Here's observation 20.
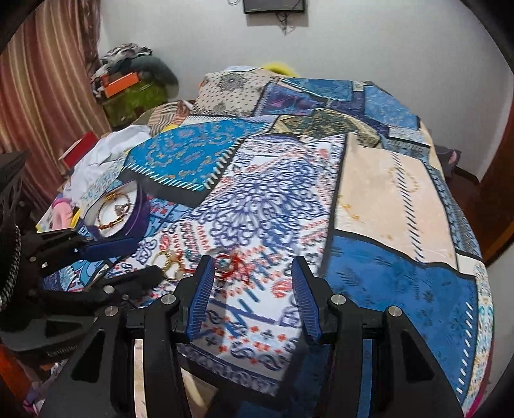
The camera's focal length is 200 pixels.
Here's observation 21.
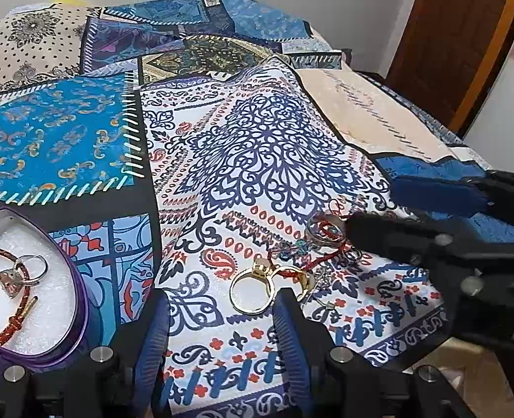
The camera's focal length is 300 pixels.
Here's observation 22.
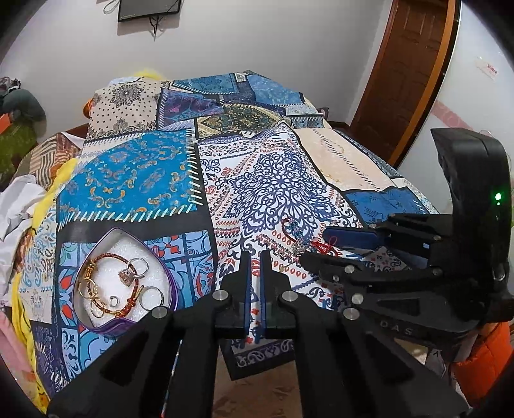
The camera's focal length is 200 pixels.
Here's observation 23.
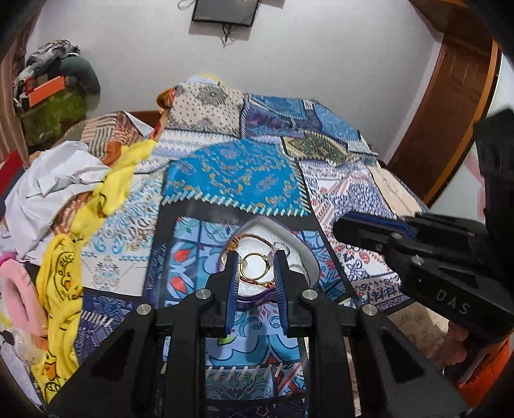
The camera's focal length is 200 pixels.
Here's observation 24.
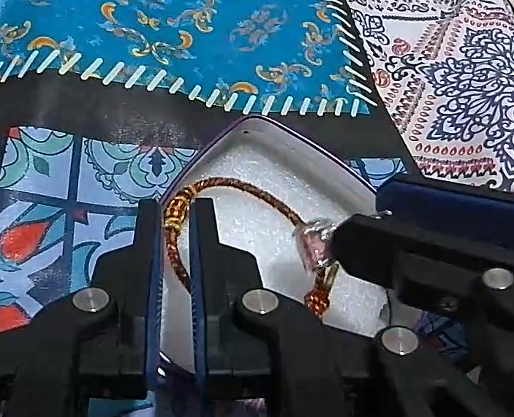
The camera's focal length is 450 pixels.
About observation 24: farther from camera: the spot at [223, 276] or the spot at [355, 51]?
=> The spot at [355, 51].
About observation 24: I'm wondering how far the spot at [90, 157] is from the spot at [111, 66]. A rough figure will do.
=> 5 cm.
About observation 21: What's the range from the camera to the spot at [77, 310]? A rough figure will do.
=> 11 cm.
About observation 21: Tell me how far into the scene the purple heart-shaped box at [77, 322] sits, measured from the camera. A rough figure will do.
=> 11 cm.
